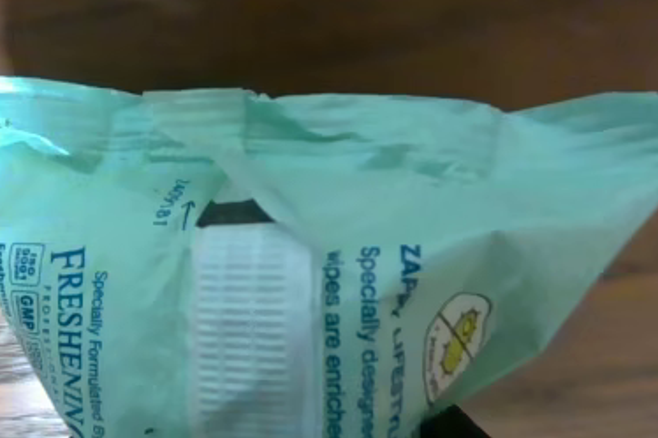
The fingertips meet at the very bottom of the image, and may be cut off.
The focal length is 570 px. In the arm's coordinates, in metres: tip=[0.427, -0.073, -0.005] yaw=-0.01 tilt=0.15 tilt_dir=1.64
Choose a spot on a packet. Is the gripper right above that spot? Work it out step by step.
Packet: at (252, 345)
Spot straight below the gripper: (260, 407)
Gap right in the image ≈ 0.000 m
Gap up in the image ≈ 0.029 m
Image right, in the arm's axes = (cos(yaw), sin(yaw)) = (cos(-0.01), sin(-0.01)) = (1.000, -0.010)
Image up, in the arm's axes = (-sin(yaw), cos(yaw)) = (0.010, 1.000)
Move = gap right × image right + gap up × image up = 0.000 × (1.000, -0.010) + 0.029 × (0.010, 1.000) = (0.000, 0.029) m
New position = tip + move = (0.427, -0.073) + (0.000, 0.029) = (0.427, -0.044) m
Distance to move = √(0.000² + 0.029²) = 0.029 m
Lined up (within 0.02 m)? 0.029 ≥ 0.02, so no
